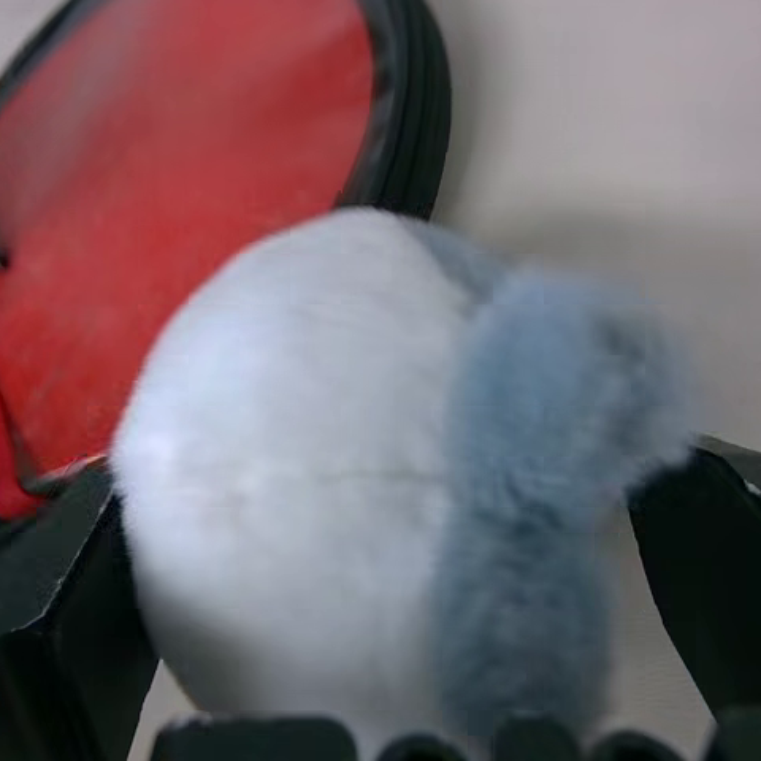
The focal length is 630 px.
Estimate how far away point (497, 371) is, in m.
0.070
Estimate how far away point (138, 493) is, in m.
0.072
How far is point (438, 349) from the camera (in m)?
0.072
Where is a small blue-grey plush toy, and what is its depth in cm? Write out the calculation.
Location: (384, 436)
Opposite edges: (128, 404), (600, 563)
Apparent size = sqrt((600 - 128)^2 + (563 - 404)^2) = 498 px
True size: about 5.8 cm
Distance = focal length * true size / apparent size = 630 * 5.8 / 498 = 7.3 cm
